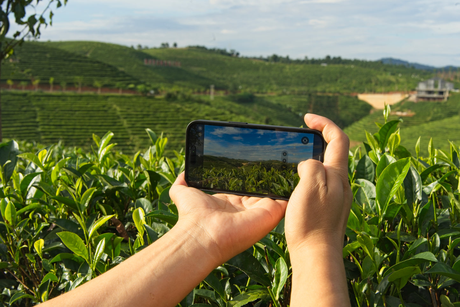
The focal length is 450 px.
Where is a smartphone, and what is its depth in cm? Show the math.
Location: (248, 157)
Edge pixels: (186, 157), (323, 156)
Size in the image = √((323 − 186)² + (157 − 156)²) = 137 px
Real size ≈ 14.6 cm
Distance from the camera = focal length × real size ÷ size in the image = 450 × 14.6 ÷ 137 = 48.0 cm
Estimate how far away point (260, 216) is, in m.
0.419
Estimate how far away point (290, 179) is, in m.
0.471
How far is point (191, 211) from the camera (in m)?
0.430
